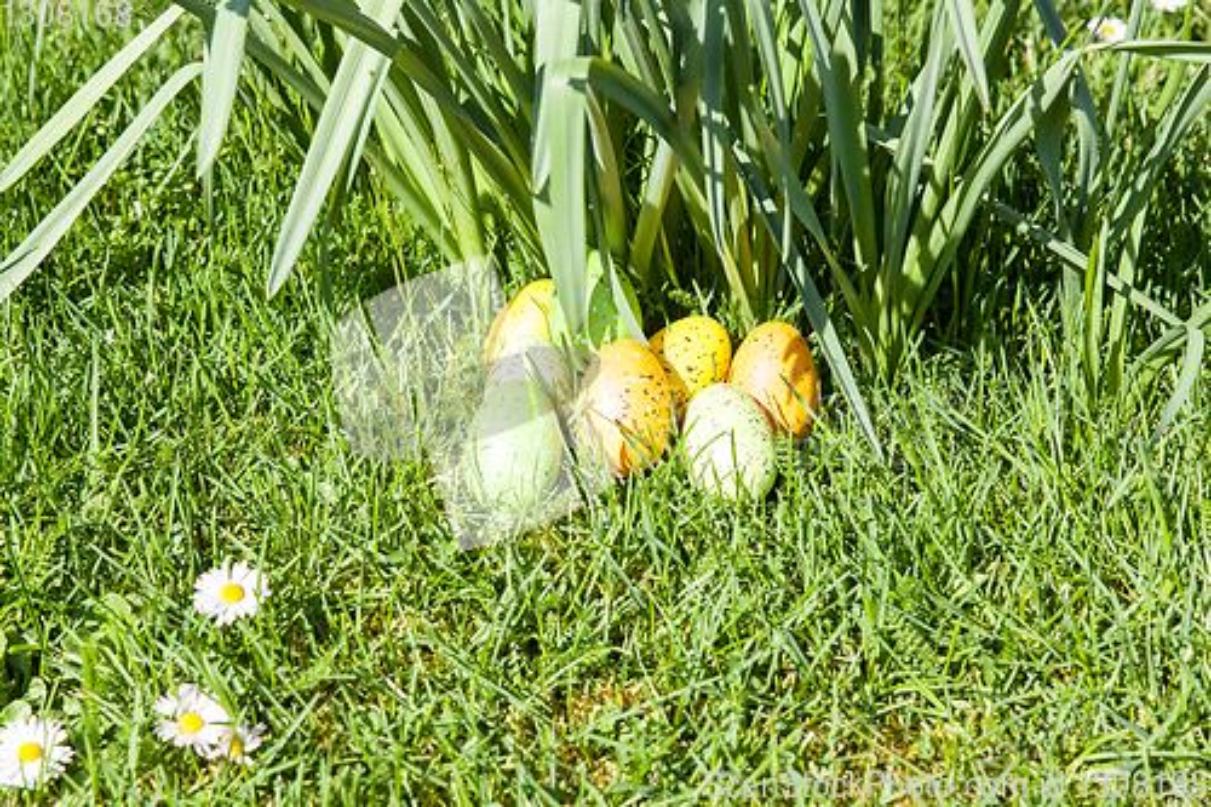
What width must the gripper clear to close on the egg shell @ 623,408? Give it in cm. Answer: 4 centimetres
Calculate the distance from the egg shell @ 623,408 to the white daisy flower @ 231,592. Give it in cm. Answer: 16 centimetres
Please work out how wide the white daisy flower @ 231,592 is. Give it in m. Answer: 0.03 metres
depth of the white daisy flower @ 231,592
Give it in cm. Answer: 53 centimetres
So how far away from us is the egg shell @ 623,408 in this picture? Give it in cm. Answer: 56 centimetres
